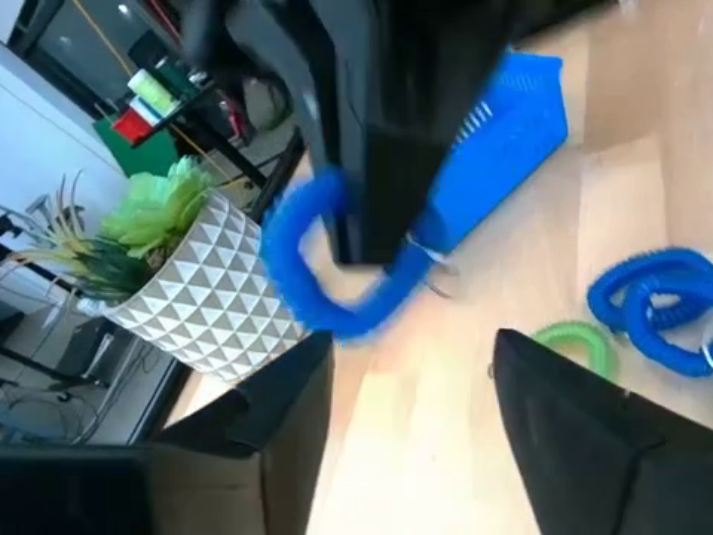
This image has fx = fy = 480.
From where this photo was taken, how far away is the surface at (104, 152)? Roughly is fine. Tell me briefly. The surface at (104, 152) sits about 391 centimetres away.
Please give distance of the surface at (8, 82) from the surface at (550, 104). Roughly is fine. Tell me briefly. ~432 centimetres
How far does the camera sit from the surface at (291, 424)? Roughly is fine. Tell me briefly. The surface at (291, 424) sits about 7 centimetres away.
Distance of the surface at (297, 452) relative to the surface at (534, 176)? Roughly is fine. Tell me briefly. Somewhere around 32 centimetres.
Camera-to-surface at (297, 452) range? Roughly is fine. Tell me briefly. Estimated at 7 centimetres.
